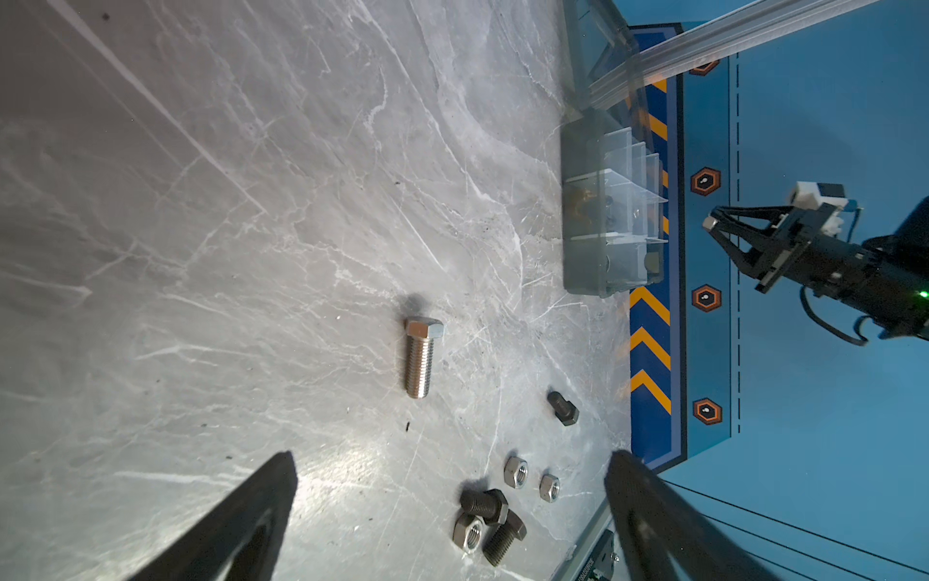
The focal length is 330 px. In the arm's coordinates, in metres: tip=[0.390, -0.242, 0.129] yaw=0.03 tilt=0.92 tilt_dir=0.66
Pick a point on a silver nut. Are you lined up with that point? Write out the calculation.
Silver nut: pixel (469, 525)
Where the gripper would land if lowered straight down: (291, 391)
Gap right in the image ~ 0.134 m
Gap up in the image ~ -0.127 m
Image right, in the arm's axes = (cos(yaw), sin(yaw)) = (cos(0.03), sin(0.03)) = (1.000, 0.030)
Image up, in the arm's axes = (-sin(yaw), cos(yaw)) = (-0.030, 1.000)
Move = gap right * image right + gap up * image up = 0.134 * (1.000, 0.030) + (-0.127) * (-0.030, 1.000) = (0.138, -0.123) m
Target = tip + move = (0.390, -0.242) + (0.138, -0.123) = (0.528, -0.365) m
Length of the move = sqrt(0.138**2 + (-0.123)**2) = 0.185 m
Lined up (within 0.02 m)? 0.185 >= 0.02, so no
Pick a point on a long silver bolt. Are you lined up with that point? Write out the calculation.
Long silver bolt: pixel (424, 329)
Where the gripper would land if lowered straight down: (291, 391)
Gap right in the image ~ 0.074 m
Gap up in the image ~ 0.026 m
Image right, in the arm's axes = (cos(yaw), sin(yaw)) = (cos(0.03), sin(0.03)) = (1.000, 0.030)
Image up, in the arm's axes = (-sin(yaw), cos(yaw)) = (-0.030, 1.000)
Move = gap right * image right + gap up * image up = 0.074 * (1.000, 0.030) + 0.026 * (-0.030, 1.000) = (0.073, 0.028) m
Target = tip + move = (0.390, -0.242) + (0.073, 0.028) = (0.463, -0.214) m
Length of the move = sqrt(0.073**2 + 0.028**2) = 0.078 m
Lined up (within 0.02 m)? 0.078 >= 0.02, so no
